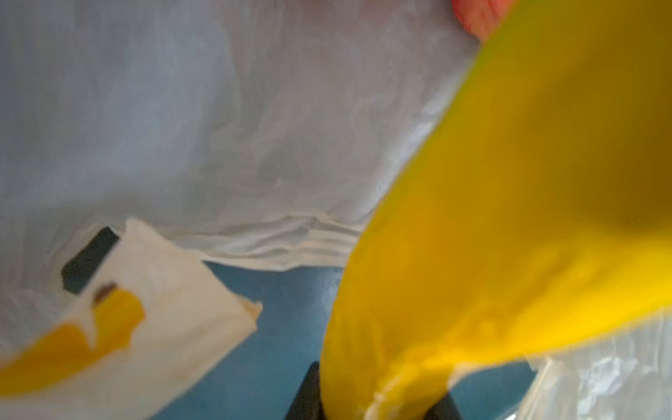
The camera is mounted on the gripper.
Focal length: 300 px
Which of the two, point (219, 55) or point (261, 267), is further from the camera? point (261, 267)
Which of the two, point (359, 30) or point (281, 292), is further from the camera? point (281, 292)
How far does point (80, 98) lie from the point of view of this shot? 13.2 cm
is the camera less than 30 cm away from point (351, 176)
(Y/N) Y
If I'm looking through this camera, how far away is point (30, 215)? 14.8 cm
